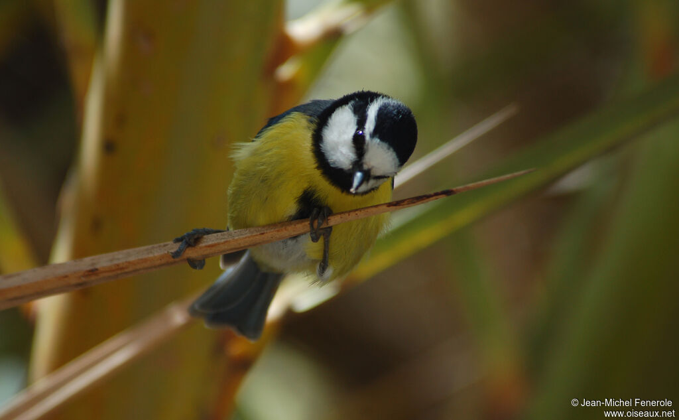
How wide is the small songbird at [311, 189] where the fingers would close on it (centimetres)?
5.3
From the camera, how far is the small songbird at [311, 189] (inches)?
11.0
